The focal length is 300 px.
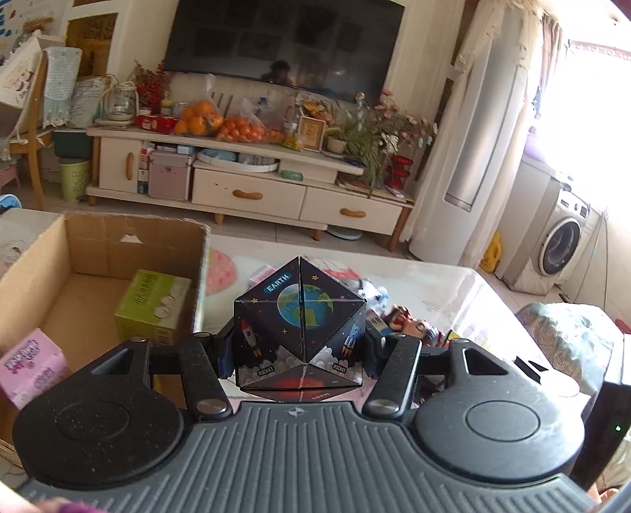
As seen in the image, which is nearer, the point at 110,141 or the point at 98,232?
the point at 98,232

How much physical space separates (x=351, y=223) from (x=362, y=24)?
105.4 centimetres

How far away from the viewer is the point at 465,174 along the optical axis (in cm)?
126.4

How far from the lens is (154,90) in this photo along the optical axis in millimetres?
1168

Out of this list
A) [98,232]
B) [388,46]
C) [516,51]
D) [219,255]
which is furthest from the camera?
[388,46]

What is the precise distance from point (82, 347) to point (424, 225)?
1508 mm

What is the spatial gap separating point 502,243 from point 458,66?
3.925 ft

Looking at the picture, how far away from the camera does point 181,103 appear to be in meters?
1.155

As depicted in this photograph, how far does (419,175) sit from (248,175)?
0.927m

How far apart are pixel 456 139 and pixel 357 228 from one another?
68.0 cm

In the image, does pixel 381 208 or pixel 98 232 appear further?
pixel 381 208

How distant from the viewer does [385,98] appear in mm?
1382

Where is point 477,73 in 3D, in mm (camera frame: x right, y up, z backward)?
(857, 867, -1054)

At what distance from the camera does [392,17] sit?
113.1cm

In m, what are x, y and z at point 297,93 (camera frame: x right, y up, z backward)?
(-0.016, 0.793, -1.342)

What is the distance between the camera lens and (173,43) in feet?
3.548

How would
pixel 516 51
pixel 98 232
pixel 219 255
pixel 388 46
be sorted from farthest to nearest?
pixel 388 46, pixel 516 51, pixel 219 255, pixel 98 232

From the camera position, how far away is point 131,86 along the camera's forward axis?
1074mm

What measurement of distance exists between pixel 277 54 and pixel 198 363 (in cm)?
149.3

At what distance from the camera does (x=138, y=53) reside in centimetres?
109.8

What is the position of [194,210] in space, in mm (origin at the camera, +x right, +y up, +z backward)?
(-513, 197, -1356)

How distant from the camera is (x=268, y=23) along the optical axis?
3.625 ft

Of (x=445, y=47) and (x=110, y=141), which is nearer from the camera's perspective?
(x=110, y=141)
